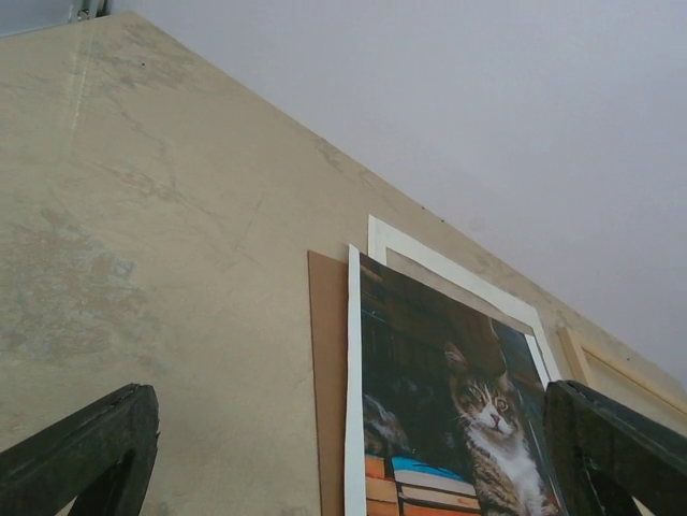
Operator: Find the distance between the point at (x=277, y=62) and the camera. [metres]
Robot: 0.553m
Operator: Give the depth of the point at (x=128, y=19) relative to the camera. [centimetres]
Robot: 51.9cm
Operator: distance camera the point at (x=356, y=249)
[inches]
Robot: 18.1in
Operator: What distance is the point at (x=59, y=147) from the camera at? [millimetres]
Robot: 329mm
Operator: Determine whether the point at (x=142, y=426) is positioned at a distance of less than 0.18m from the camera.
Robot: Yes
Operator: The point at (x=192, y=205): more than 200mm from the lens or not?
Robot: Yes
